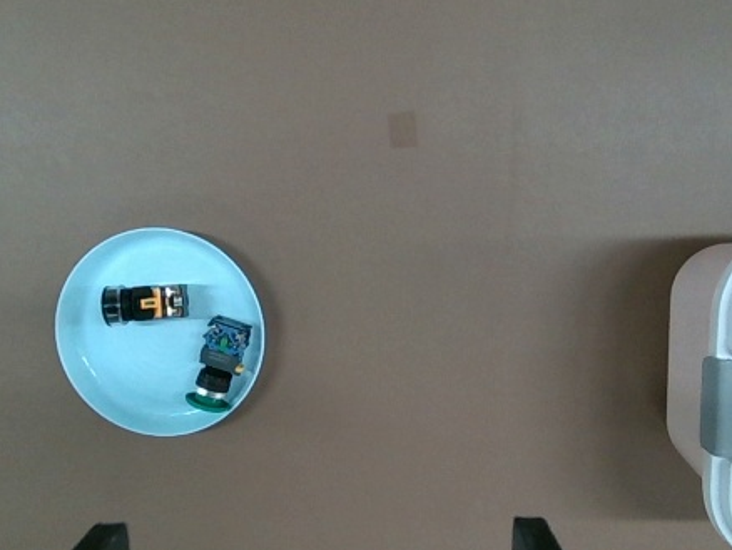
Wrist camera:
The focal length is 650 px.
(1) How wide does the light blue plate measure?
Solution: 7 in
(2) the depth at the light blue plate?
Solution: 23 in
